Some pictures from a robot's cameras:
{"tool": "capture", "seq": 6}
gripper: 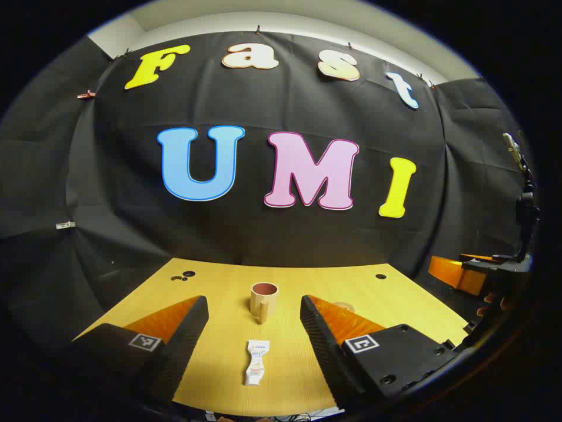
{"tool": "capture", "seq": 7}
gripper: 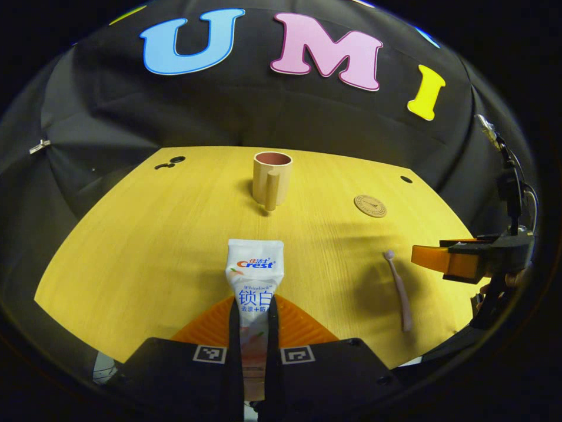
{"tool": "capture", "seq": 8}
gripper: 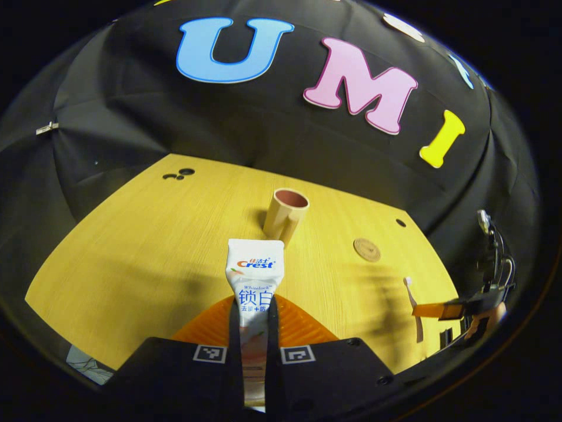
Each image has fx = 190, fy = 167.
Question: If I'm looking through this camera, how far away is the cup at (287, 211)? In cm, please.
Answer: roughly 35.8 centimeters

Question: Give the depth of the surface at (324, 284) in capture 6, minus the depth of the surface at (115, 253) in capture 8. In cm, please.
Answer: 43.1 centimeters

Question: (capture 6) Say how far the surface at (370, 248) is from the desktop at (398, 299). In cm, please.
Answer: roughly 32.4 centimeters

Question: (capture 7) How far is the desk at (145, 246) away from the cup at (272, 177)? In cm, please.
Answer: roughly 26.2 centimeters

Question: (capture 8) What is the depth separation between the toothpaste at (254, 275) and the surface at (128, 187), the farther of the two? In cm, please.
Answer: roughly 26.2 centimeters

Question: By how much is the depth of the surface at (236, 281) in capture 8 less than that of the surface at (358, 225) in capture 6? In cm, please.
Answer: 63.1 centimeters

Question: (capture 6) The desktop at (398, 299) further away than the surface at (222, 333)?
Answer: yes

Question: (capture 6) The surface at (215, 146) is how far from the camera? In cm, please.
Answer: roughly 62.4 centimeters

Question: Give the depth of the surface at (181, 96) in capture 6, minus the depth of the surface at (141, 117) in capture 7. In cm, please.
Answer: 7.9 centimeters

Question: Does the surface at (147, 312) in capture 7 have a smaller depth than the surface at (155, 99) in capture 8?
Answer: yes

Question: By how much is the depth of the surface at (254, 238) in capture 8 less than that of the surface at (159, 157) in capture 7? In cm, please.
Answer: 14.8 centimeters

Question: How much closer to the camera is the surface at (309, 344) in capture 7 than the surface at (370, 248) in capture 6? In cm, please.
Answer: 72.6 centimeters

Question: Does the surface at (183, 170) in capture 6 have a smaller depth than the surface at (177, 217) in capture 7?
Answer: no

